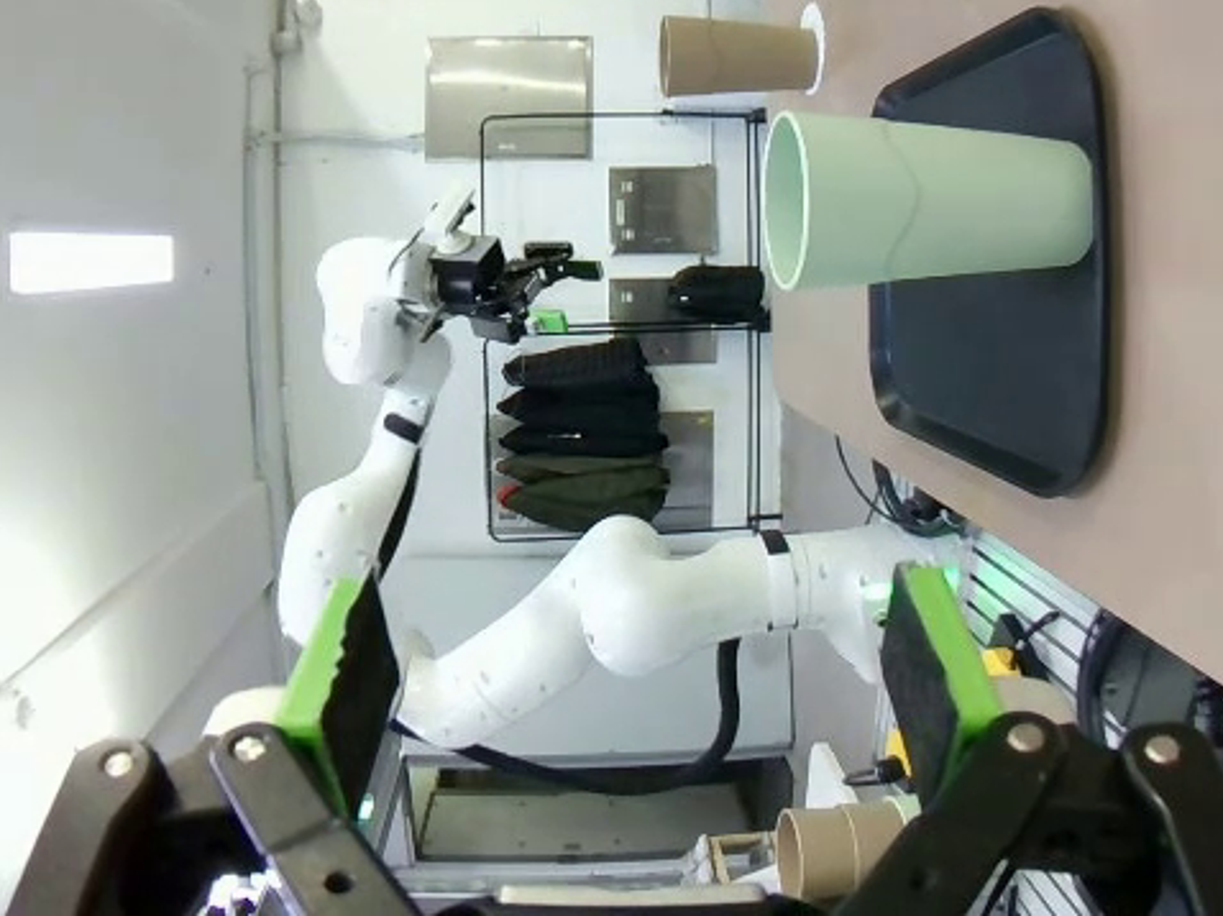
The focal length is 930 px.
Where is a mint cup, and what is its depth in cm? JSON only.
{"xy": [873, 200], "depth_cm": 39.7}
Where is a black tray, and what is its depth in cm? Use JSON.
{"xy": [986, 364], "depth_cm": 55.2}
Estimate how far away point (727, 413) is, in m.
4.20
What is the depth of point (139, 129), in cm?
307.6
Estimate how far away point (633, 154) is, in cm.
449.4
